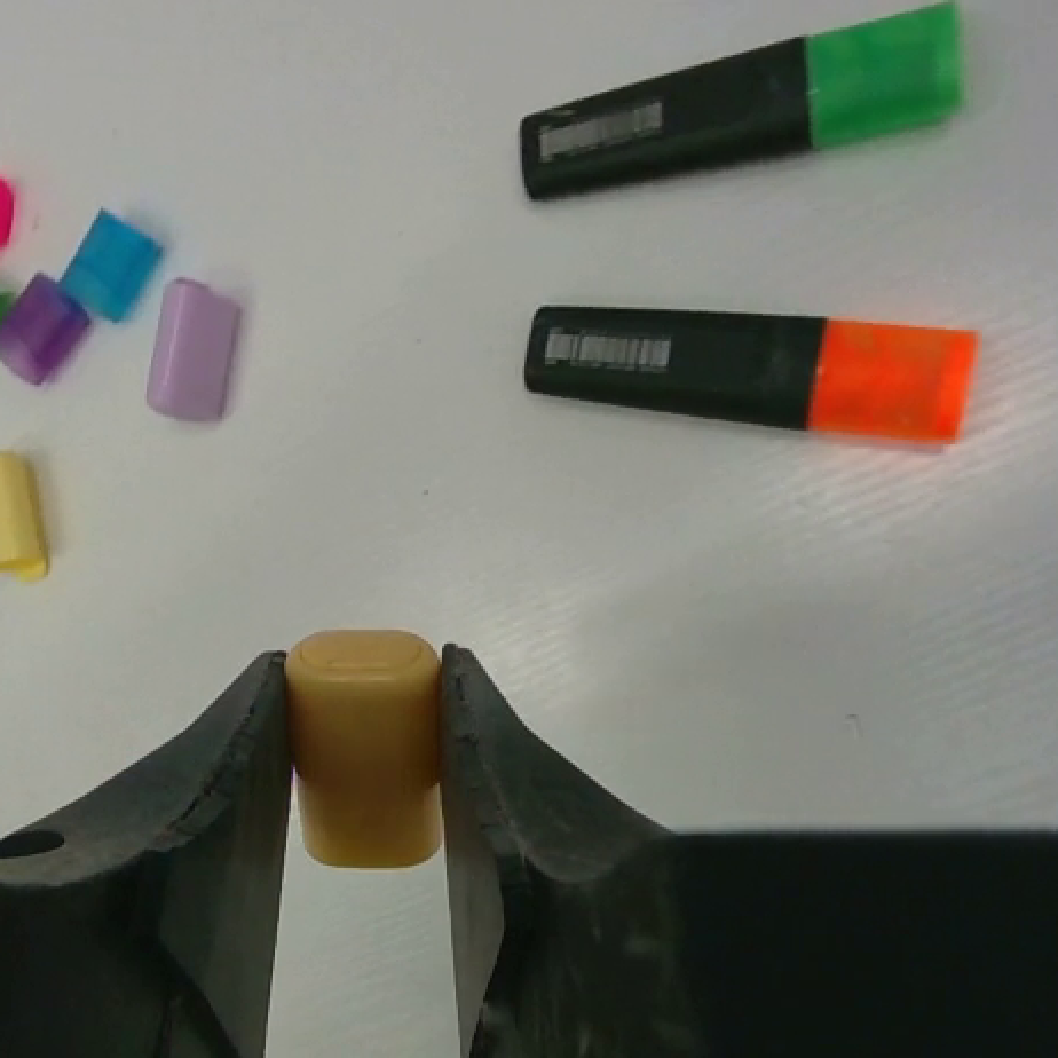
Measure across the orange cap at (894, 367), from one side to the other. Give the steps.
Real size: about 2.5 cm
Edges: (886, 436), (899, 326)
Apparent size = sqrt((899 - 886)^2 + (436 - 326)^2) = 111 px
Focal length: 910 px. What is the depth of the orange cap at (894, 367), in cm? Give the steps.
Depth = focal length * real size / apparent size = 910 * 2.5 / 111 = 20.5 cm
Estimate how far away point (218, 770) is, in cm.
9.4
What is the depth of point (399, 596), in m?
0.268
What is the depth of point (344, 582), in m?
0.275
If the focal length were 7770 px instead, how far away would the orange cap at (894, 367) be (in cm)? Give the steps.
Depth = focal length * real size / apparent size = 7770 * 2.5 / 111 = 175.0 cm
